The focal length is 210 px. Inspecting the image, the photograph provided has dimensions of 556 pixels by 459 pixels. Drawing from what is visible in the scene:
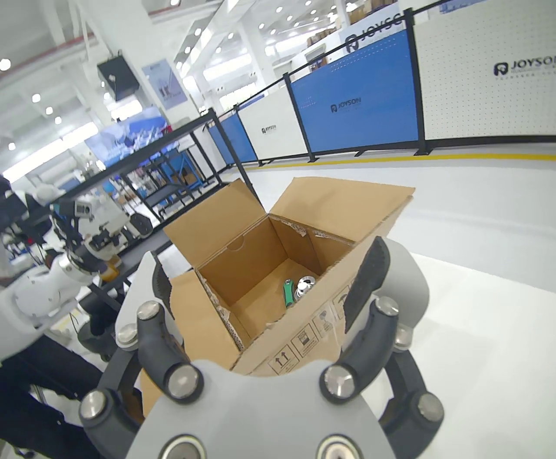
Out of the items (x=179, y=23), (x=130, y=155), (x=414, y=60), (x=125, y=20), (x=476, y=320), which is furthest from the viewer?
(x=179, y=23)

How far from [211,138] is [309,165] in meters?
2.215

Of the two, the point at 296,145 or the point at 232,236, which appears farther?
the point at 296,145

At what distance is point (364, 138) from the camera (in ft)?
8.077

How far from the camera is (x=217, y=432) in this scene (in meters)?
0.048

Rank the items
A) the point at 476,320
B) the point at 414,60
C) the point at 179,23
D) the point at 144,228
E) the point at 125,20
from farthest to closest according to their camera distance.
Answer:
the point at 179,23
the point at 125,20
the point at 414,60
the point at 144,228
the point at 476,320

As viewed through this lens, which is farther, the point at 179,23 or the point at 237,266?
the point at 179,23

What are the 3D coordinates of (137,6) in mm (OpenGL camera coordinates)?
(-1937, 3370, -2830)

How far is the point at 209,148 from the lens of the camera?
13.845ft

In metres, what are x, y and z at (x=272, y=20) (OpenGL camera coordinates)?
(0.130, 4.634, -4.325)

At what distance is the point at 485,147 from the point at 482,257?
136.3 centimetres

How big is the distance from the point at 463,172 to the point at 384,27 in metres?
1.437

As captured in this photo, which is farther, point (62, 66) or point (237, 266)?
point (62, 66)

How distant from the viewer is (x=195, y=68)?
451.3cm

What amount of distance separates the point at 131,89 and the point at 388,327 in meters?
4.692

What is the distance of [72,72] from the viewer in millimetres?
3595

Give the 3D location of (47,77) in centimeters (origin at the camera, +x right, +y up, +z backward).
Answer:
(-394.6, 277.5, -340.9)

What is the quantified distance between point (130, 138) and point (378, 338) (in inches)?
173.84

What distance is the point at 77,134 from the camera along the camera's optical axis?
13.299 feet

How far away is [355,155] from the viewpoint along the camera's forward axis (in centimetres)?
276.4

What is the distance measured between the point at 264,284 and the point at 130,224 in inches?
13.07

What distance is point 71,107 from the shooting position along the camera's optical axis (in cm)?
395.6

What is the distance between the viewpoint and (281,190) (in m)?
2.739
